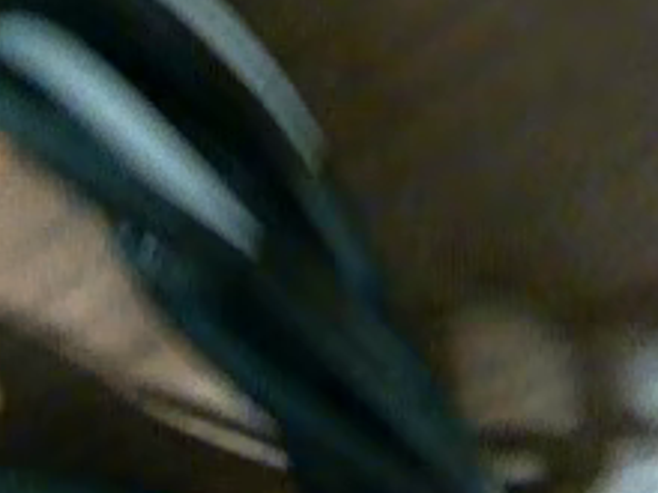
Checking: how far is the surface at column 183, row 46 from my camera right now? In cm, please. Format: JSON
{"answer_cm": 8.1}
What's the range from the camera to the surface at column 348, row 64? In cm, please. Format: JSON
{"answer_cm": 9.0}
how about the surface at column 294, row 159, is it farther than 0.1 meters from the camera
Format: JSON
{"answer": false}
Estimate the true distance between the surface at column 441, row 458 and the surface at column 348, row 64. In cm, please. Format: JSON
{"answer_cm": 3.6}
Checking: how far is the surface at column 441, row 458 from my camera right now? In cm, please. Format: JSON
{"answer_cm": 8.9}
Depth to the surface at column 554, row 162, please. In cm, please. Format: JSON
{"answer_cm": 8.8}
